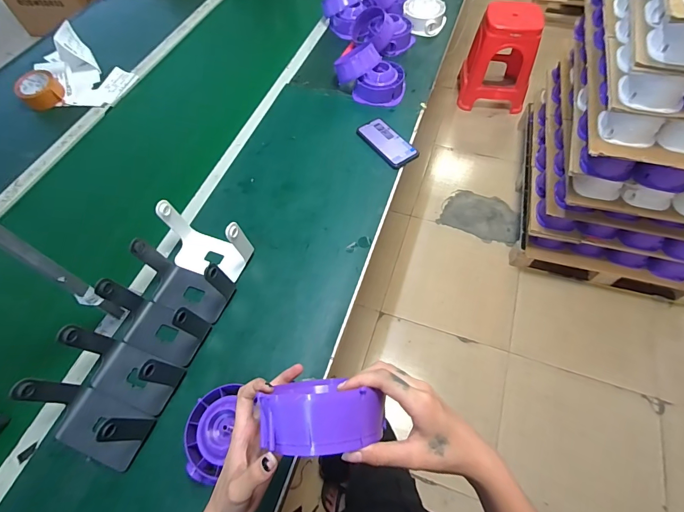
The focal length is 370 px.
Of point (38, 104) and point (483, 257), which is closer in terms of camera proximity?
point (38, 104)

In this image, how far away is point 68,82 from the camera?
3.688 ft

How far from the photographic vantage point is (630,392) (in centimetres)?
134.2

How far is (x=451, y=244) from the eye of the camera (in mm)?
1718

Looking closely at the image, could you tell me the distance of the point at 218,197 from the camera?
33.78 inches

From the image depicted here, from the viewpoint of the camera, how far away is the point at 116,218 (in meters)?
0.85

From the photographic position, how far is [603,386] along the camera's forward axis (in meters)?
1.34

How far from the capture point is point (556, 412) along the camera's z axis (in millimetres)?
1305

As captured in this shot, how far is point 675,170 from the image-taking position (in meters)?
1.03

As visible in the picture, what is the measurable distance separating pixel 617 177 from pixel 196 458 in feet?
4.18

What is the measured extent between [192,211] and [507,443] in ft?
4.17

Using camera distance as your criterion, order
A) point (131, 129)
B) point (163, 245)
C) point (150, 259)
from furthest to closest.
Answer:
point (131, 129) → point (163, 245) → point (150, 259)

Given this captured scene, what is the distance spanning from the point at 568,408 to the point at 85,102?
6.140ft

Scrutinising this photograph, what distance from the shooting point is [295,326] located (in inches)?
27.01

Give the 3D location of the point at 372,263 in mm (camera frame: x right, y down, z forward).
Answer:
(141, 32, 1692)

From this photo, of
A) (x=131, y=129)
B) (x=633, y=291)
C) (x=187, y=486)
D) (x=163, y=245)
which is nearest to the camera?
(x=187, y=486)

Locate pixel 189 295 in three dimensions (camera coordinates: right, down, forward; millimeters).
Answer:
(-308, 78, 740)

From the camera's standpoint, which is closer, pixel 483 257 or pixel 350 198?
pixel 350 198

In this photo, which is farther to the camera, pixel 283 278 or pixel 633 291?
pixel 633 291

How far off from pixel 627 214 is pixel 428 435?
133.8 centimetres

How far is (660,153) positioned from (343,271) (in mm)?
955

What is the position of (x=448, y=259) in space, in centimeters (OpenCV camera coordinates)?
(48.9, 1.8, 168.6)

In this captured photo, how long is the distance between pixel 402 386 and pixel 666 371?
1589mm
